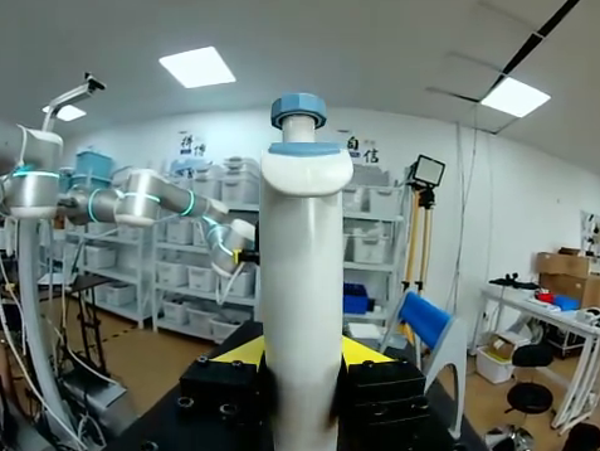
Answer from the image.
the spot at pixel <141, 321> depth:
237.8 cm
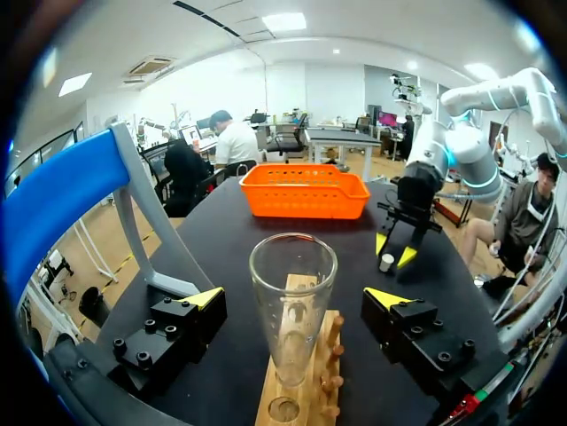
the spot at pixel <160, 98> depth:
338.0 cm
